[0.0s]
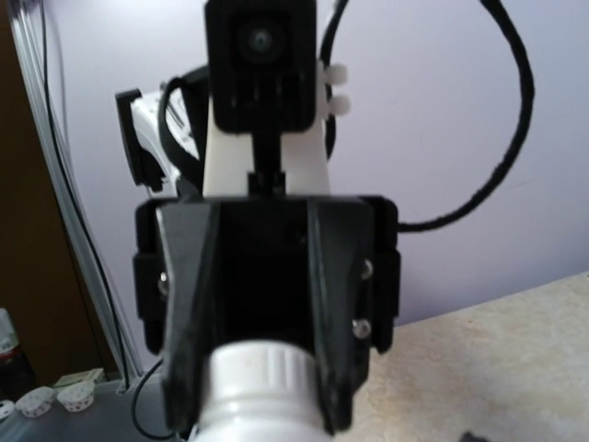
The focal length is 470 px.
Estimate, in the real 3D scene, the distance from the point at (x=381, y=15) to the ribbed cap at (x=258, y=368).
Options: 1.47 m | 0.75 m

0.75 m

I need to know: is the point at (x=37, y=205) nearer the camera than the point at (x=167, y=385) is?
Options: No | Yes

No

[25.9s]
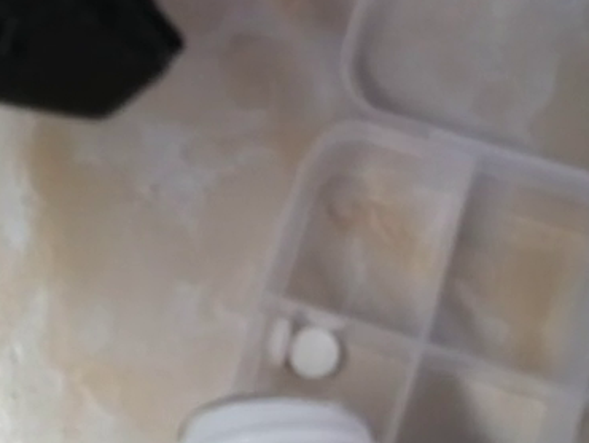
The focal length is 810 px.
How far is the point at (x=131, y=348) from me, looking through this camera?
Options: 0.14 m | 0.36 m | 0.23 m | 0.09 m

0.14 m

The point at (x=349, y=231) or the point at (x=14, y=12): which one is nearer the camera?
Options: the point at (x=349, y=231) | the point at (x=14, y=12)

the point at (x=14, y=12)

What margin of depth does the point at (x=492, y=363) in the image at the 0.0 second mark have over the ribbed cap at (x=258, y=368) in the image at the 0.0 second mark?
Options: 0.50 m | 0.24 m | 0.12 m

0.50 m

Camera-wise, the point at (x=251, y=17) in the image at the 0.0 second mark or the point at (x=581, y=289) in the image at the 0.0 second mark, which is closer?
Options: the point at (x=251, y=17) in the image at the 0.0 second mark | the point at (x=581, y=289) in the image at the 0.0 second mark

the point at (x=251, y=17) in the image at the 0.0 second mark

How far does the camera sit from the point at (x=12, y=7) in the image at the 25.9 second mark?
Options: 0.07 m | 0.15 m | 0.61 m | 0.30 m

0.07 m

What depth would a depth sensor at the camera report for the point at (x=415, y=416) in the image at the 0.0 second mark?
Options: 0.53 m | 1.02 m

0.53 m

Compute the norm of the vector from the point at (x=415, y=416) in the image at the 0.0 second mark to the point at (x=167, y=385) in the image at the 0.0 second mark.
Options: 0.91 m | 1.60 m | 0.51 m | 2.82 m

0.51 m

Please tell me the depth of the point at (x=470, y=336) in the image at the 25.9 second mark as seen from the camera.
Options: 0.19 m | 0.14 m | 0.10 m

0.14 m

